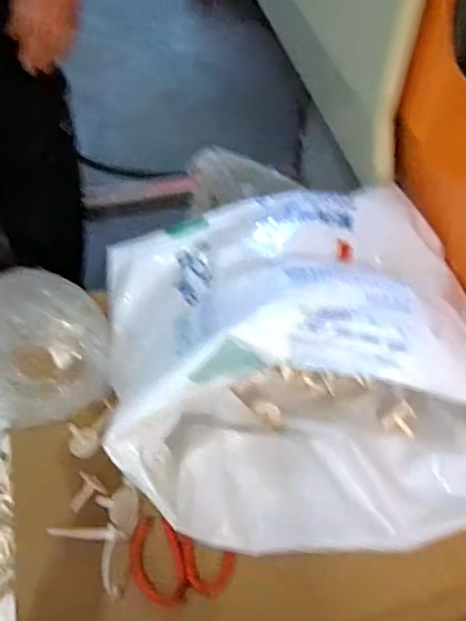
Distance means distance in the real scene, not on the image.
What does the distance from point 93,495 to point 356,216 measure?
43.5 cm

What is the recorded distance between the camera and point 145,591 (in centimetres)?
60.7

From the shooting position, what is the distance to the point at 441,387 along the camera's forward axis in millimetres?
540

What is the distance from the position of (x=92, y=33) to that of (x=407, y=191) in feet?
7.181

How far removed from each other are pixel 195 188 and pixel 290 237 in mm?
756

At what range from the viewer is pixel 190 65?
2683 mm

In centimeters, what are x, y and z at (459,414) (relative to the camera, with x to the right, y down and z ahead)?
(25.7, 11.7, 69.6)

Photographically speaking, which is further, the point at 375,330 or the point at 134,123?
the point at 134,123

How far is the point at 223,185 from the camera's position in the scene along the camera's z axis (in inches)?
55.11

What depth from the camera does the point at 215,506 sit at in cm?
61.8

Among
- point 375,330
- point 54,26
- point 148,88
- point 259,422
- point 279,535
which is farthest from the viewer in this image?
point 148,88

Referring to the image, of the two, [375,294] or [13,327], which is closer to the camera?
[375,294]

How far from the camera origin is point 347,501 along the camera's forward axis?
680mm

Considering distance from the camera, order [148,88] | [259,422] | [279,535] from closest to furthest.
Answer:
[279,535] → [259,422] → [148,88]

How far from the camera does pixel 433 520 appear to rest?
0.673 metres

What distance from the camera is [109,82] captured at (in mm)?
2561

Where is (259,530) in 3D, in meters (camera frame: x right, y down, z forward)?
(0.027, 0.227, 0.635)

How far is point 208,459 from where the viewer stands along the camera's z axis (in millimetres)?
635

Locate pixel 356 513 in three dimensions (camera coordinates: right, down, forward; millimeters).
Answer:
(136, 222, 676)

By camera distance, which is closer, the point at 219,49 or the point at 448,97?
the point at 448,97

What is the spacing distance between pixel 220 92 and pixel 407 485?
240.5cm

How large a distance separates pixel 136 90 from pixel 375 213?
7.188 ft

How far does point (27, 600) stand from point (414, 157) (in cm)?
66.3
